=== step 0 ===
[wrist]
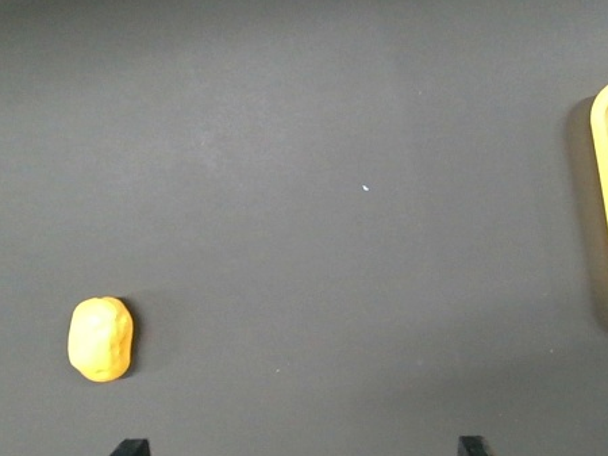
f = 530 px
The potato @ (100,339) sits 21.5 in from the camera.
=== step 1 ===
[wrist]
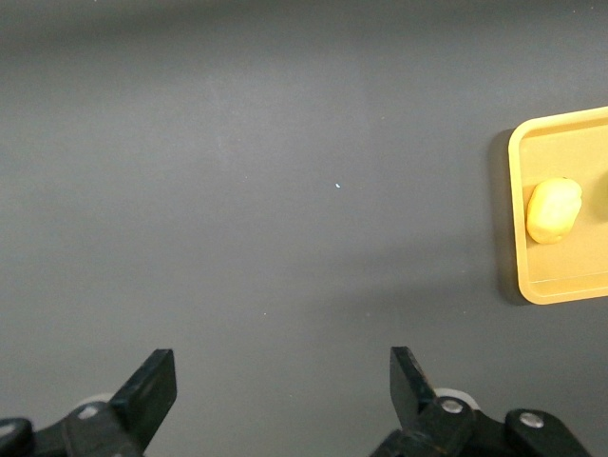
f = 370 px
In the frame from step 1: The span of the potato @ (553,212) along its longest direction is 3.6 in.
